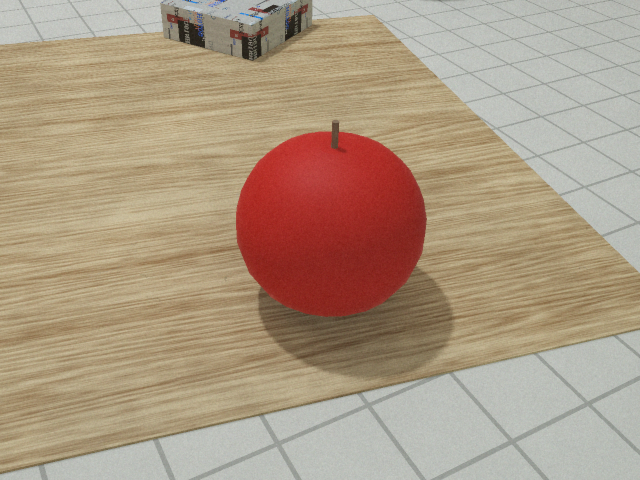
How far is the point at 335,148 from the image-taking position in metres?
0.248

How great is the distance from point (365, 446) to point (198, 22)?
0.345 meters

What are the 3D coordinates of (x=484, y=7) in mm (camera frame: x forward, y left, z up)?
(578, -137, 193)

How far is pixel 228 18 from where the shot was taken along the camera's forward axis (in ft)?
1.523

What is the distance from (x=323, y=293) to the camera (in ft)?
0.796

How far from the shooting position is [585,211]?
0.343 meters

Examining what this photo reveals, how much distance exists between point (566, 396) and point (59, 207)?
238mm

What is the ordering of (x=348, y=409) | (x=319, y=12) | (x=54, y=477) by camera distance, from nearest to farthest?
1. (x=54, y=477)
2. (x=348, y=409)
3. (x=319, y=12)

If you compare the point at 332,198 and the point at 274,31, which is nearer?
the point at 332,198

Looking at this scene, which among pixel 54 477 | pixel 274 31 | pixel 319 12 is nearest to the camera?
pixel 54 477

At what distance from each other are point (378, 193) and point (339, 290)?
36mm

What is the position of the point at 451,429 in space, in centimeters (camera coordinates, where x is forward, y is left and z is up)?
(23.6, -4.5, -6.4)

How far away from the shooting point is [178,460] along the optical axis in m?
0.223

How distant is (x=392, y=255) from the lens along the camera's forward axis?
24.2 cm

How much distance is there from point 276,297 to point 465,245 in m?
0.103

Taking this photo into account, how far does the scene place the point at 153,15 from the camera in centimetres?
54.0

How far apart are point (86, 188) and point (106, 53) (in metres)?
0.170

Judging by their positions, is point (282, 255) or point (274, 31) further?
point (274, 31)

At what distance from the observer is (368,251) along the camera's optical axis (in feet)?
0.776

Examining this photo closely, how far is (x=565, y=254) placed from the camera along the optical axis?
313mm

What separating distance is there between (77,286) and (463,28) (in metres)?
0.376

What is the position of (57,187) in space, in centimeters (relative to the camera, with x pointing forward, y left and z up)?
(34.4, 13.0, 2.6)
